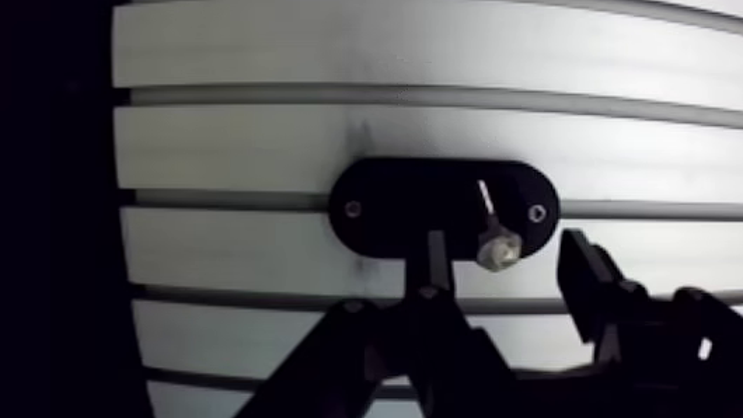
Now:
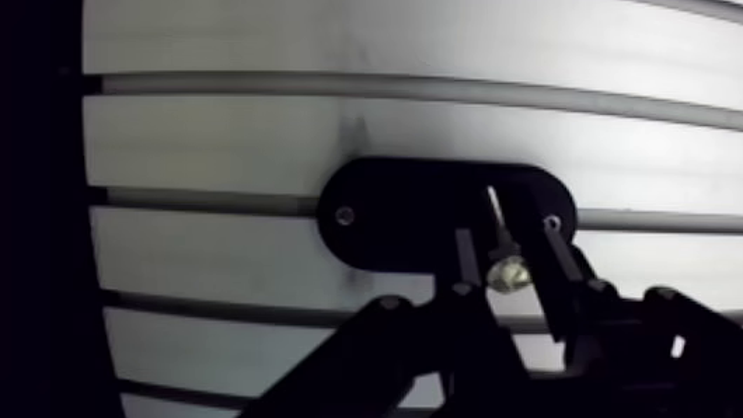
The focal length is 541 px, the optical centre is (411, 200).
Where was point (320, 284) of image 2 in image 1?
[332, 272]
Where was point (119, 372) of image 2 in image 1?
[146, 360]
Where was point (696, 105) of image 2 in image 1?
[669, 104]
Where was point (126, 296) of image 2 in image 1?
[152, 288]
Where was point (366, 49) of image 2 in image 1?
[370, 62]
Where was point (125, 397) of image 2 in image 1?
[150, 384]
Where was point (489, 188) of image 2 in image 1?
[480, 182]
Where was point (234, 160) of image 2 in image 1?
[253, 162]
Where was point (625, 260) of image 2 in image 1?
[608, 246]
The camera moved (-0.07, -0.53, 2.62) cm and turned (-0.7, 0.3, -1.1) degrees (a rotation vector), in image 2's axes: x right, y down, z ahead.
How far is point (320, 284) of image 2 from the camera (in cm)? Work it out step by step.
Same point in image 1: (332, 272)
Lens distortion: small
Without the rotation = (332, 272) rotated by (0.7, -0.3, 1.1) degrees = (328, 264)
Shift in y = 264 − 284 = -20 px
Pixels from centre = 264 − 200 = 64 px
Depth = (focal length × move down − pixels from centre × move ahead) ÷ shift = (541 × (-0.53) − 64 × 2.62) ÷ (-20) = (-286.73 − 167.68) ÷ (-20) = -454.41 ÷ (-20) = 22.7 cm
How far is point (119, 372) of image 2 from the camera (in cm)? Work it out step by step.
Same point in image 1: (146, 360)
Lens distortion: too large to triangulate
Depth ≈ 23.3 cm
